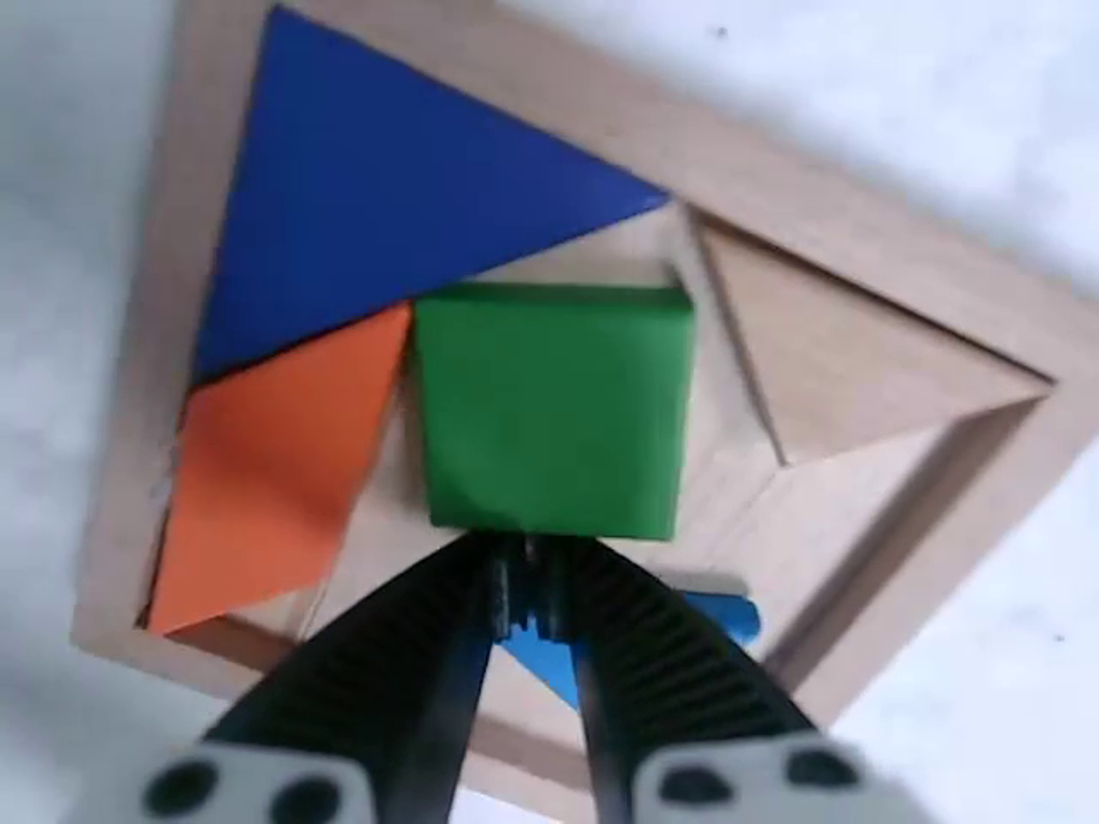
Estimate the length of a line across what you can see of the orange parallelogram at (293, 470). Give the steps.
Actual span ≈ 2.6 cm
Opposite edges: (178, 439), (360, 488)
Span in pixels = √((360 − 178)² + (488 − 439)²) = 188 px
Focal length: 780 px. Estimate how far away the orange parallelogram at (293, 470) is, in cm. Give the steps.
Depth = focal length × actual span / span in pixels = 780 × 2.6 / 188 = 10.8 cm
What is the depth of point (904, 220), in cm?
8.9
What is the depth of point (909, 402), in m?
0.099
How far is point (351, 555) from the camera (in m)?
0.129
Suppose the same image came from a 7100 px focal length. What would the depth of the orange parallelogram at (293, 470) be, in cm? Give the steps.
Depth = focal length × actual span / span in pixels = 7100 × 2.6 / 188 = 98.2 cm
